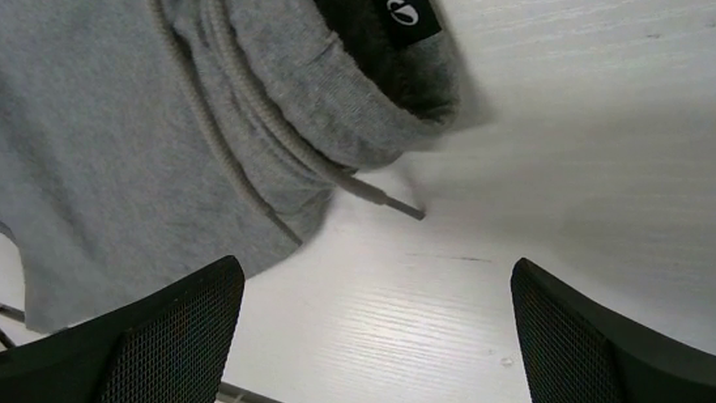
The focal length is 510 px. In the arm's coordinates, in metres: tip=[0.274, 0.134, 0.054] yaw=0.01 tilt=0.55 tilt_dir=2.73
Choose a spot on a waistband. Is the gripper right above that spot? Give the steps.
Waistband: at (332, 84)
Going straight down, the gripper lands at: (441, 189)
Error right in the picture ≈ -0.018 m
Error up in the picture ≈ 0.049 m
Picture right, in the arm's axes = (cos(yaw), sin(yaw)) = (cos(0.01), sin(0.01)) = (1.000, 0.010)
Picture up, in the arm's axes = (-sin(yaw), cos(yaw)) = (-0.010, 1.000)
Move = error right × picture right + error up × picture up = -0.018 × (1.000, 0.010) + 0.049 × (-0.010, 1.000) = (-0.018, 0.049) m
Goal = tip + move = (0.274, 0.134) + (-0.018, 0.049) = (0.256, 0.183) m
Length of the move = √((-0.018)² + 0.049²) = 0.052 m
Lined up (within 0.02 m)? 0.052 ≥ 0.02, so no
